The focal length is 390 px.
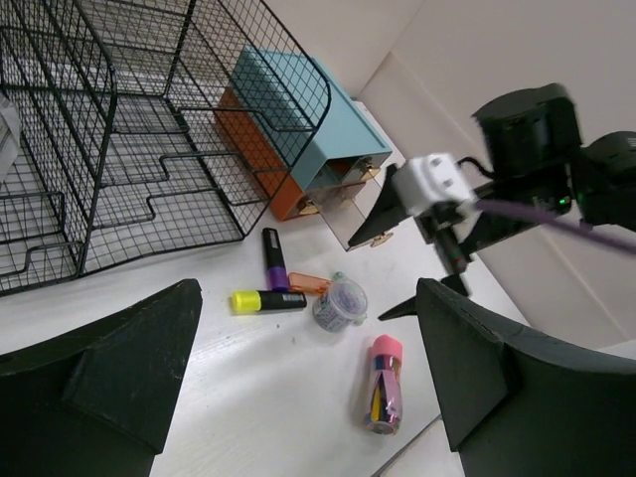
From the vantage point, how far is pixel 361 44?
89.6 centimetres

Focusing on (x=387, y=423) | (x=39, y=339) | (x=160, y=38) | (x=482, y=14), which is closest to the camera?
(x=39, y=339)

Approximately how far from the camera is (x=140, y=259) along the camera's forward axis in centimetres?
45.6

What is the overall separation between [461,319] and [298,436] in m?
0.391

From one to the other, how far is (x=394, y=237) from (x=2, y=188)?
0.593m

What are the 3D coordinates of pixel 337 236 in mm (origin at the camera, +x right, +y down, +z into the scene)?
(28, -14, 665)

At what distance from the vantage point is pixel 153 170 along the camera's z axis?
1.781 ft

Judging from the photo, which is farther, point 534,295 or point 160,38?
point 534,295

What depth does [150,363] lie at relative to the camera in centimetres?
10.5

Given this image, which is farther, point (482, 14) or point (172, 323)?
point (482, 14)

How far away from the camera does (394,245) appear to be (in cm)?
73.5

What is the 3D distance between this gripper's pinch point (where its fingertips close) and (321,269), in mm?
453

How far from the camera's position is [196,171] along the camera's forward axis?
0.585 m

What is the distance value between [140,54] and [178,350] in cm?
65.0

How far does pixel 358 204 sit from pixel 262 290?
0.316m

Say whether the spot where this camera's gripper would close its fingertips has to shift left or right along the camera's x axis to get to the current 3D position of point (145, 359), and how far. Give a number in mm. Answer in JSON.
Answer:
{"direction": "left", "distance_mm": 41}

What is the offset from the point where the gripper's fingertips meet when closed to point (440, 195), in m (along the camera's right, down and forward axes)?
(0.093, -0.052, 0.134)

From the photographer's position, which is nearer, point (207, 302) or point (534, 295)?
point (207, 302)

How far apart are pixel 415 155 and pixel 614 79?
1.340 feet

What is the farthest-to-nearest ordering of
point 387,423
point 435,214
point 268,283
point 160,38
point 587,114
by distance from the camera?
point 587,114, point 160,38, point 268,283, point 387,423, point 435,214

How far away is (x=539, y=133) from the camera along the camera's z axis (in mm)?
310

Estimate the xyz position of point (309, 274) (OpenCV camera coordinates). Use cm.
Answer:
(-1.7, 4.6, 58.2)

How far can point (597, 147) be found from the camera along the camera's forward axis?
0.326 meters

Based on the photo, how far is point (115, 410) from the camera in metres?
0.088

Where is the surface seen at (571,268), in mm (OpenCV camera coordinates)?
(498, 49, 763)

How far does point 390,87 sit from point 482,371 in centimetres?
100.5

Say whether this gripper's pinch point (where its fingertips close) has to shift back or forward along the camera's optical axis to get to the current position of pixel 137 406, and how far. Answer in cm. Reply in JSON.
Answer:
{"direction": "back", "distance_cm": 5.1}
